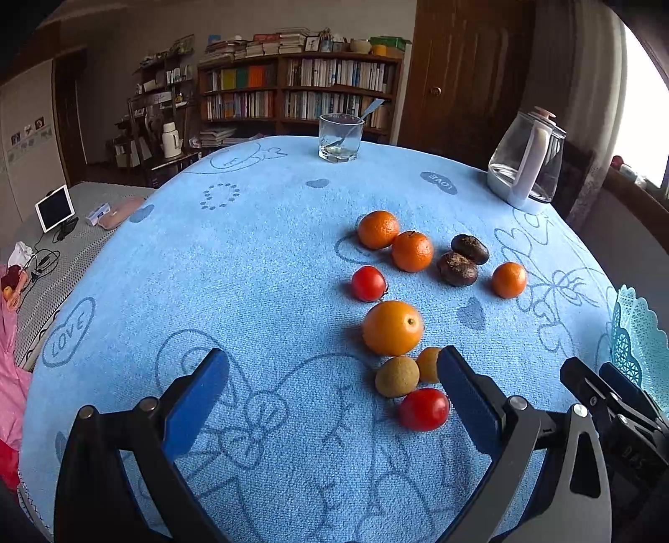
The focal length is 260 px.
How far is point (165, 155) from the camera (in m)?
1.365
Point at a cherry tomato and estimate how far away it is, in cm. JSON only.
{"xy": [423, 409], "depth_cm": 12.3}
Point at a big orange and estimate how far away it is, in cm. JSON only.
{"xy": [393, 327], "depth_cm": 14.7}
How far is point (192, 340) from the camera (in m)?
0.159
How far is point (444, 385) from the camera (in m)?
0.100
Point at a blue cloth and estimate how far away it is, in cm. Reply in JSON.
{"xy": [242, 257], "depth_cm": 22.2}
